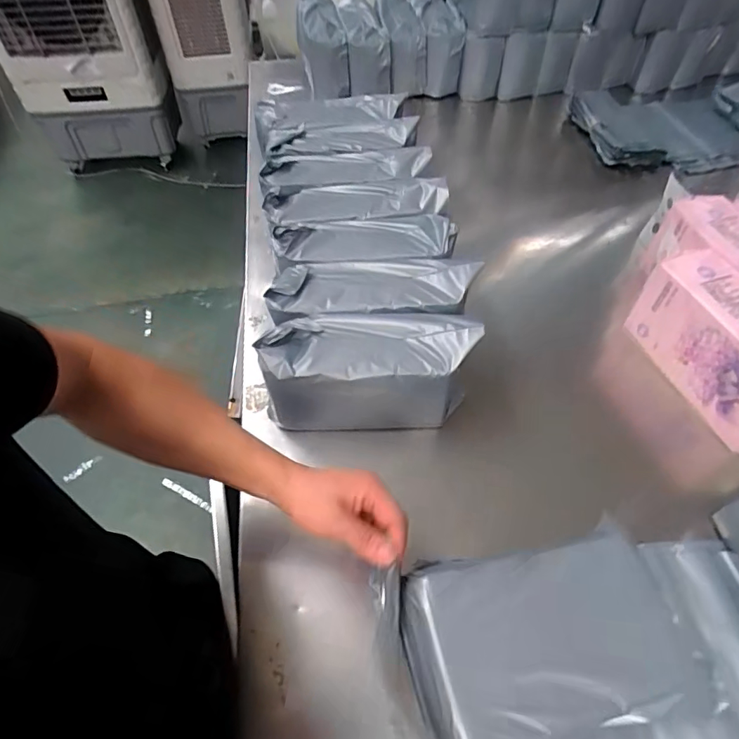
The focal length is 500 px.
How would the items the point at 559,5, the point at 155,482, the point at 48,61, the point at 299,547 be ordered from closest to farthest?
1. the point at 299,547
2. the point at 559,5
3. the point at 155,482
4. the point at 48,61

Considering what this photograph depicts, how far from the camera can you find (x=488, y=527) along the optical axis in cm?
69.8

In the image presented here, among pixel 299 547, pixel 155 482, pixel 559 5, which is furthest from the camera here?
pixel 155 482

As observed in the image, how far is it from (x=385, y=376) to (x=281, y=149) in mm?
474

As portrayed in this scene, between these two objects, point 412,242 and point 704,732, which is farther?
point 412,242

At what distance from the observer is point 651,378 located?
78.0 cm

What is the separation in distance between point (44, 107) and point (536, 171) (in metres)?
2.286

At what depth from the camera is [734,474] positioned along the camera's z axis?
26.96 inches

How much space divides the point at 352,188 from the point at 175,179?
1982mm

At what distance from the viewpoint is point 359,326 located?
58.7 centimetres

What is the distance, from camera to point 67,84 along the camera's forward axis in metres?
2.154

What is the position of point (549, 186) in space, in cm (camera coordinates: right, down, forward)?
(47.5, -48.2, 130.9)

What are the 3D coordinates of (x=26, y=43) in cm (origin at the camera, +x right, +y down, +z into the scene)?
(-140.4, -133.5, 203.3)

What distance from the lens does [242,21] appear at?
2.029 metres

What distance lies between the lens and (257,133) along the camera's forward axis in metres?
0.870

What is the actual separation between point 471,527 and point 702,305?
0.420 meters

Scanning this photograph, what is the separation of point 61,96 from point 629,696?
2.848m

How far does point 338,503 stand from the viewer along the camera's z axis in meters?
0.439

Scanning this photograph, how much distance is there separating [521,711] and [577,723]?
0.044 metres

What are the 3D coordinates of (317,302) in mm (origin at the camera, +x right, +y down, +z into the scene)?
(-64, -83, 611)

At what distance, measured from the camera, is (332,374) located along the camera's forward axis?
1.819 ft

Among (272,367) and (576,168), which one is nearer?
(272,367)

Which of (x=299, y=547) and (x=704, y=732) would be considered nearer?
(x=704, y=732)
